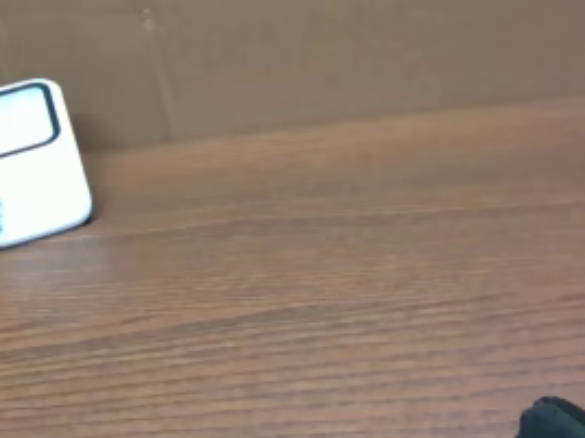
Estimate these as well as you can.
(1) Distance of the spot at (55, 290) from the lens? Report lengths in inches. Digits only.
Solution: 18
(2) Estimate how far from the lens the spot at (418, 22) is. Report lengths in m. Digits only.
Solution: 0.58
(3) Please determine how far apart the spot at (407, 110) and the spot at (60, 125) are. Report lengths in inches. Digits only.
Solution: 11
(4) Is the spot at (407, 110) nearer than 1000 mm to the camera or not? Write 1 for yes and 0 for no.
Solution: 1
